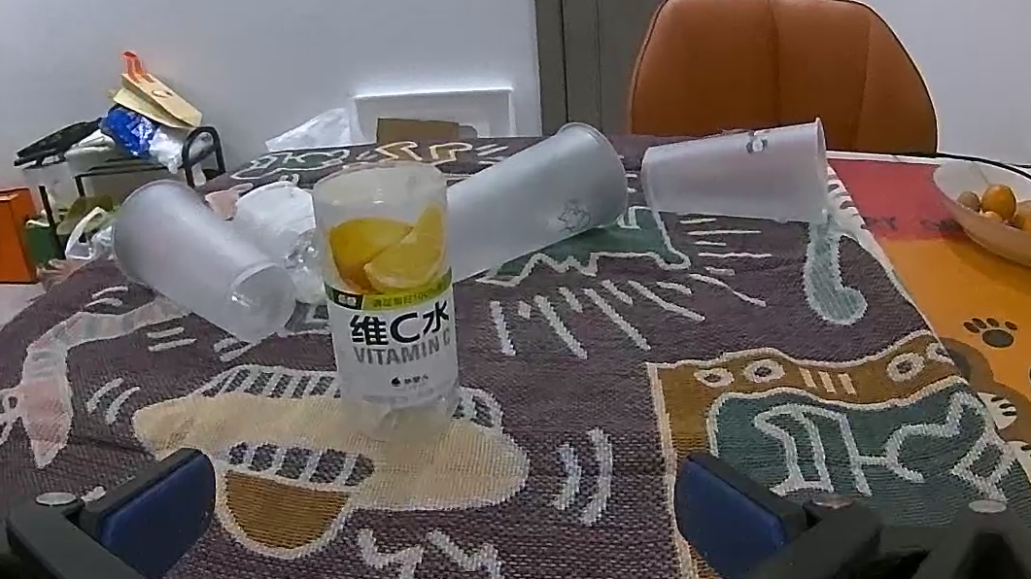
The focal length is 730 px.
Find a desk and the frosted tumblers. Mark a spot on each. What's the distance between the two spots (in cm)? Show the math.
Desk: at (774, 296), depth ~ 43.8 cm
Frosted tumblers: at (204, 257), depth ~ 46.5 cm
Gap across the image ~ 37.6 cm
Depth gap = 46.5 - 43.8 = 2.7 cm
Total distance = sqrt(gap across the image**2 + depth gap**2) = sqrt(37.6**2 + 2.7**2) = 37.7 cm
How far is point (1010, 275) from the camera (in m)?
0.443
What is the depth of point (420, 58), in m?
1.939
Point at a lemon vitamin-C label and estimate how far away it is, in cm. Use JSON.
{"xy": [391, 305], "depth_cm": 31.5}
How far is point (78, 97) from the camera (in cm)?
217.2
